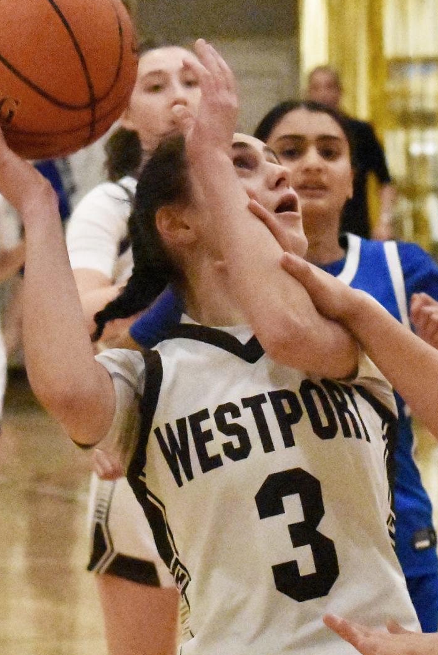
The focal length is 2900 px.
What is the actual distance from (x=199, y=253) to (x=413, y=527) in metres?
1.31

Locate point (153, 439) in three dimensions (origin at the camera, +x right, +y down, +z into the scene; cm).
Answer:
(-9, 15, 383)

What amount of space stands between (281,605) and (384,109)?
2253cm

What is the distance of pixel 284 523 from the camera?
3672 mm

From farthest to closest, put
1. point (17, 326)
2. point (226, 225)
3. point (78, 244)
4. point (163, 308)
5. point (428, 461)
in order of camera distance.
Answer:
point (428, 461) → point (17, 326) → point (78, 244) → point (163, 308) → point (226, 225)

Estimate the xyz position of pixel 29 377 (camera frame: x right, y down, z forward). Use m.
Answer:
(-0.24, 0.06, 3.59)

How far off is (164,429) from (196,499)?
0.39 ft

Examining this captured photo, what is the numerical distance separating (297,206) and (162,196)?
28 cm

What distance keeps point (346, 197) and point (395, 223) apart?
2062 cm

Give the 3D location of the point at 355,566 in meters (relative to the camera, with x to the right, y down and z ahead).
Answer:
(0.17, 0.31, 3.70)

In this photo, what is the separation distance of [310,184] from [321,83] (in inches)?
278

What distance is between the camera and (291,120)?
577 centimetres

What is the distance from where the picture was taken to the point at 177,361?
3.88 meters

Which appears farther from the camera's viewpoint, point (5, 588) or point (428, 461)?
point (428, 461)

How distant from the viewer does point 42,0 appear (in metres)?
3.93

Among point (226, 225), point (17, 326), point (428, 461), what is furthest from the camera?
point (428, 461)

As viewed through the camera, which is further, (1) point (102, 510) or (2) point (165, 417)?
(1) point (102, 510)

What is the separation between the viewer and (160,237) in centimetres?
416

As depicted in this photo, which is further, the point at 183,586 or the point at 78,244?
the point at 78,244

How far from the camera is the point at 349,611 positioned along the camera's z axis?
363 cm

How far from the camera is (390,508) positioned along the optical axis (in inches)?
155

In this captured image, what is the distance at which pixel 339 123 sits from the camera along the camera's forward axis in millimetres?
5868

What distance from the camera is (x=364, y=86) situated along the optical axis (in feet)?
85.4
